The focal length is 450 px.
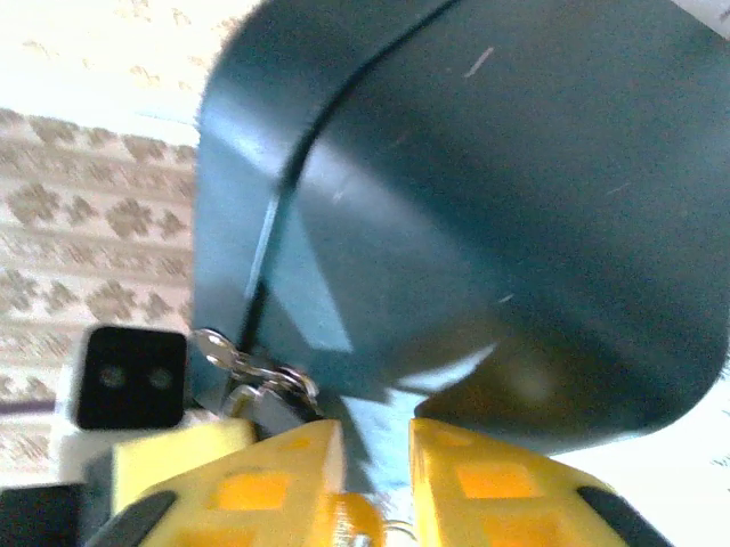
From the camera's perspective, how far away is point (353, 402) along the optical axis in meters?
0.102

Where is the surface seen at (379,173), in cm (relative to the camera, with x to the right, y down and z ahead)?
(0.2, -1.4, 6.2)

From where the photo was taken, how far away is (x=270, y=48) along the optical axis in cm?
6.3

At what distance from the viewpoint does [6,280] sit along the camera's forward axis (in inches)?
25.52

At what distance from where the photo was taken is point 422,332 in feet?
0.244

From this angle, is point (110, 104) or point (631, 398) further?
point (110, 104)

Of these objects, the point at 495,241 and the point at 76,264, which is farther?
the point at 76,264

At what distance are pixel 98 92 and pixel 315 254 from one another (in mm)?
841

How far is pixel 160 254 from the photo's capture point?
72.8 cm

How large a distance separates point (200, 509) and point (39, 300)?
2.479 feet

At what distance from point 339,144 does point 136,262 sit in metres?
0.749

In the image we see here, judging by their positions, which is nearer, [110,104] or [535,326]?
[535,326]

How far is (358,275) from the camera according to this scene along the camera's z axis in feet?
0.239

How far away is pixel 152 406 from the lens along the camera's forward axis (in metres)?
0.179

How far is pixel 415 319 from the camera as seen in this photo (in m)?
0.073

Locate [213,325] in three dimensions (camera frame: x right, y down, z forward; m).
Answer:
(-0.038, 0.013, 0.110)

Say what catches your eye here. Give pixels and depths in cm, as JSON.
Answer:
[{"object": "tiny padlock", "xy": [272, 397], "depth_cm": 10.7}]

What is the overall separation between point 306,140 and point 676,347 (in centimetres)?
5.8
